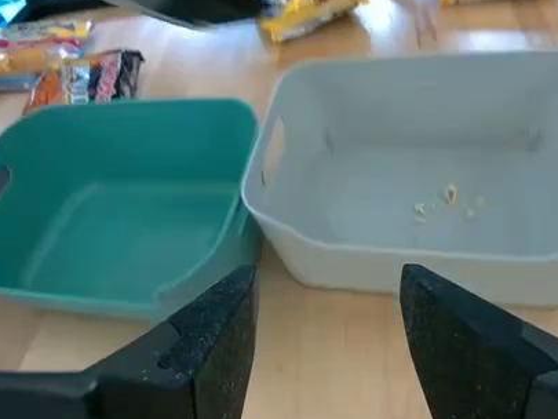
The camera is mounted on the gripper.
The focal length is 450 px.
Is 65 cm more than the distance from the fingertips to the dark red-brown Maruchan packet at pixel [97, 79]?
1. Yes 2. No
1
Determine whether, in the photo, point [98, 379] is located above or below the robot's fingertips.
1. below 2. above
1
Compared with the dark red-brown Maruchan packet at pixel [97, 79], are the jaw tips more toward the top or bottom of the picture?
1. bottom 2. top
1
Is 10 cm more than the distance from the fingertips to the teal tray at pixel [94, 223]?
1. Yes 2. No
2
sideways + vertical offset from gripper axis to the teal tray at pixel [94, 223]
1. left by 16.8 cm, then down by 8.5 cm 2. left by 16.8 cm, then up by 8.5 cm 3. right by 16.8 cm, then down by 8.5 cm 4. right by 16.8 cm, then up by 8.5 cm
1
